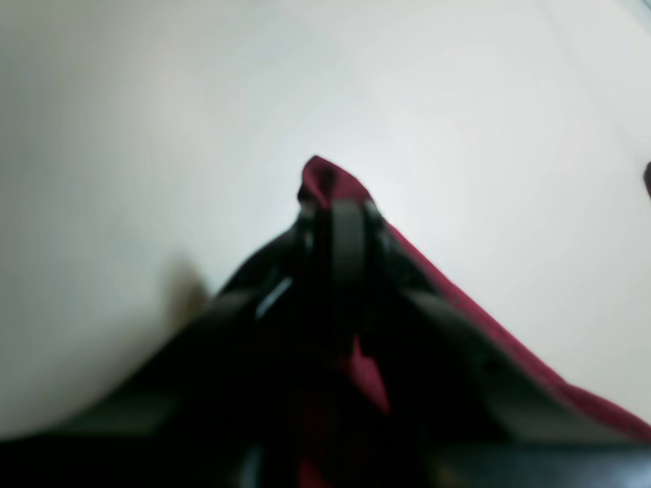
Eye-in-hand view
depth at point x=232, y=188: 178 mm
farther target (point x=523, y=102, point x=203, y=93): point x=523, y=102
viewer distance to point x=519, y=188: 249 mm
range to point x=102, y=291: 145 mm
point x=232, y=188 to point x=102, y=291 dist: 71 mm
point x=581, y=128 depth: 299 mm
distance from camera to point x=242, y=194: 178 mm
